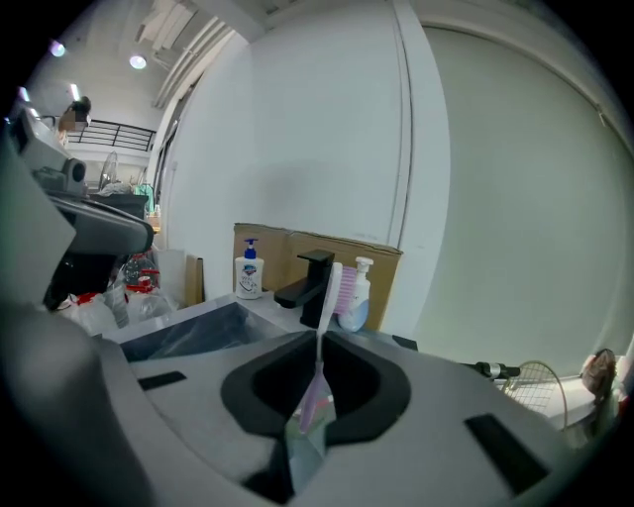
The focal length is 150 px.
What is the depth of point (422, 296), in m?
0.307
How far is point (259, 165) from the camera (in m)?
0.512
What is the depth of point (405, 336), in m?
0.328
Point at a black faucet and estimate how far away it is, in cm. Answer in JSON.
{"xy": [307, 291], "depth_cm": 24.5}
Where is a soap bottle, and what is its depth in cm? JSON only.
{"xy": [250, 266], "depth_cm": 37.1}
